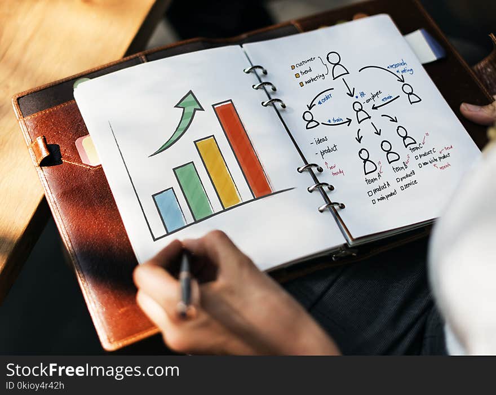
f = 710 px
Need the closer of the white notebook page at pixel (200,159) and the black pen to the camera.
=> the black pen
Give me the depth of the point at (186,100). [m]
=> 0.655 metres
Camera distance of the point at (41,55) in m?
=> 0.720 metres
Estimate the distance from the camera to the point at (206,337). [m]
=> 0.531 metres
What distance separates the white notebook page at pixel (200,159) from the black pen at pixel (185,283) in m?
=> 0.146 metres
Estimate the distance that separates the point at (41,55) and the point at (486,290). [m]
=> 0.485 metres
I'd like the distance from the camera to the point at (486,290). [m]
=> 0.495 metres
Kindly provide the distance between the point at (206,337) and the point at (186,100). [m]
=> 0.232 metres
